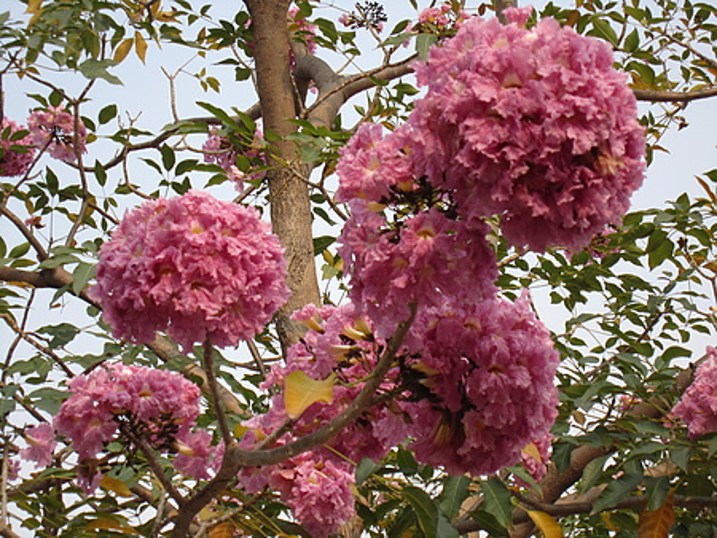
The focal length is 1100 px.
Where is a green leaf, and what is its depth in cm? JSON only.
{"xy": [497, 500], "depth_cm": 140.1}
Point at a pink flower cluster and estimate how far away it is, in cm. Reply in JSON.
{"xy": [430, 390], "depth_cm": 111.2}
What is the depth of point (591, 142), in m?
0.979
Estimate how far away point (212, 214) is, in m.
1.211
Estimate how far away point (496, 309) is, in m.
1.121
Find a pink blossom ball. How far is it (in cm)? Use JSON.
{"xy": [531, 129], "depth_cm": 97.6}
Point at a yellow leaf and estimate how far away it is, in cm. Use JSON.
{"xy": [305, 392], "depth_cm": 105.7}
